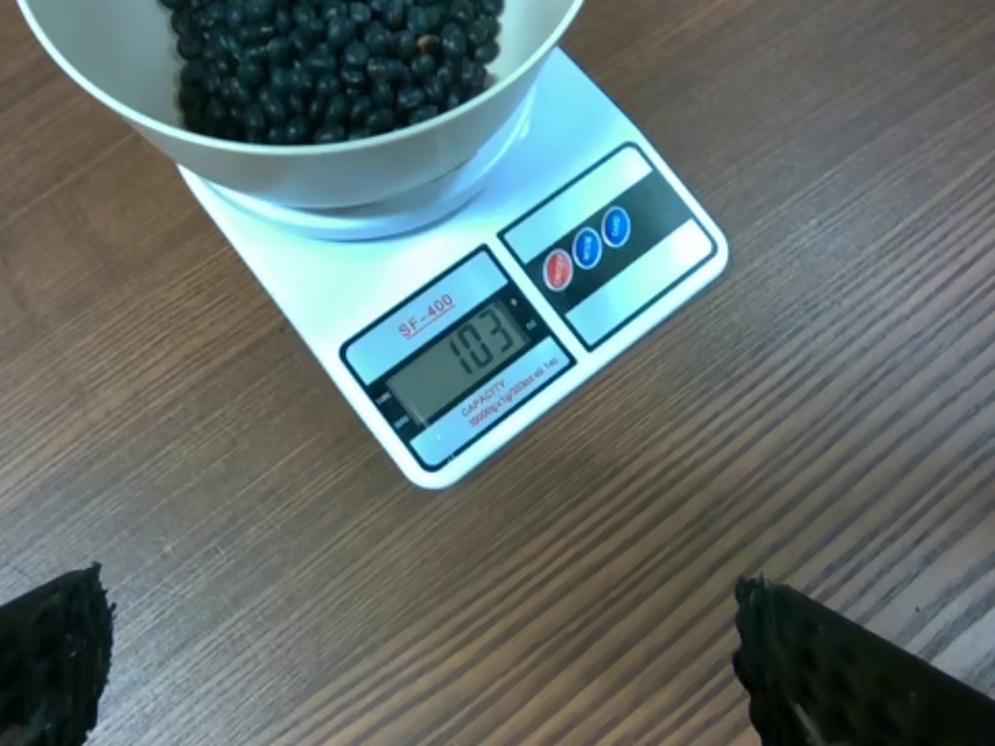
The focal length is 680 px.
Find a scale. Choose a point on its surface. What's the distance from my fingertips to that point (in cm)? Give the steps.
Where the fingertips would meet: at (433, 613), depth ≈ 9.5 cm
Scale: at (467, 291), depth ≈ 24.5 cm
Forward = object depth - fingertip depth = 24.5 - 9.5 = 15.0 cm
Right of the fingertips ≈ 1.1 cm
Down from the fingertips ≈ -6.4 cm
Distance = √(forward² + right² + down²) = √(15.0² + 1.1² + (-6.4)²) = 16.3 cm
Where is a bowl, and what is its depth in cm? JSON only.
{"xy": [108, 38], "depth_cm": 21.5}
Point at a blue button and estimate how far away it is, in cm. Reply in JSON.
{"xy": [618, 218], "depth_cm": 25.5}
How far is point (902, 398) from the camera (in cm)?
26.2
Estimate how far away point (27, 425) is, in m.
0.252
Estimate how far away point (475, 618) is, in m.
0.239
